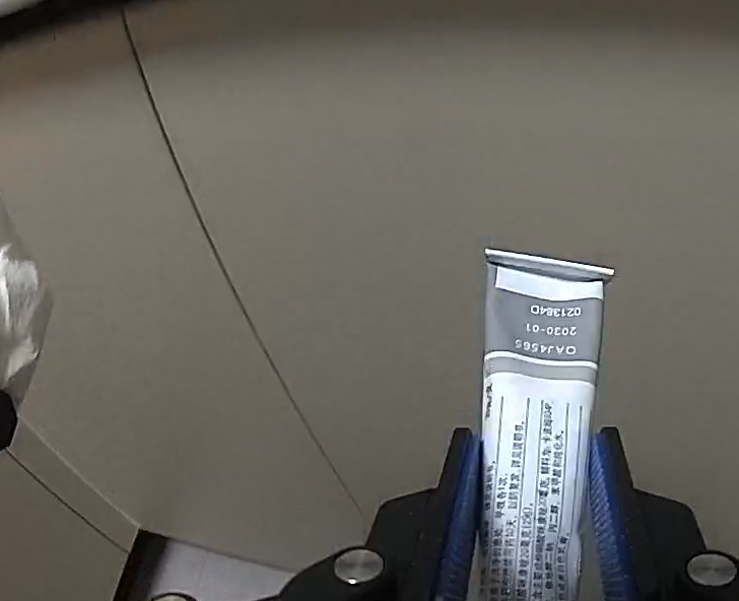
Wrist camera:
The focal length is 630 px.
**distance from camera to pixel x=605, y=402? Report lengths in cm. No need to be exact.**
31cm.

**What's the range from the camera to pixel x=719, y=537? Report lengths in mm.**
399mm.

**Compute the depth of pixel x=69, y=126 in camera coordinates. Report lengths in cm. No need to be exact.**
28cm.

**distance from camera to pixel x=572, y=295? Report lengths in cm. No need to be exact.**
13cm.

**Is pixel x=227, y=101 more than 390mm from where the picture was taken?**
No.

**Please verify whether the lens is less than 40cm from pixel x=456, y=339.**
Yes.

